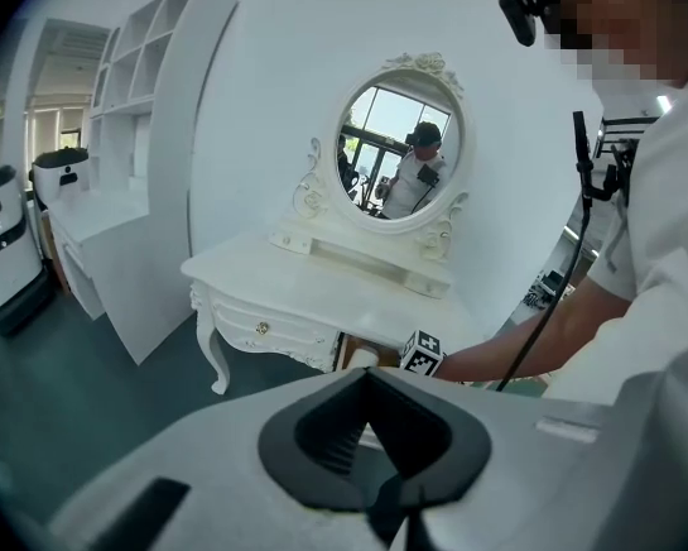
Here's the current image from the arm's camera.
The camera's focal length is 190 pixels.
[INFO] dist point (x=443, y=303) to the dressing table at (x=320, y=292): 49.7 cm.
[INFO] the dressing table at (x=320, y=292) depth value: 57.1 cm.
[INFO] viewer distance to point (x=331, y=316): 49.6 cm.
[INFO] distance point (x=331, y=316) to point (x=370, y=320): 11.3 cm.
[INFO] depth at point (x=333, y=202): 73.6 cm.
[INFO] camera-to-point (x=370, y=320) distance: 52.4 cm.
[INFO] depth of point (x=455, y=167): 60.9 cm.
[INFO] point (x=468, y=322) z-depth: 63.6 cm.
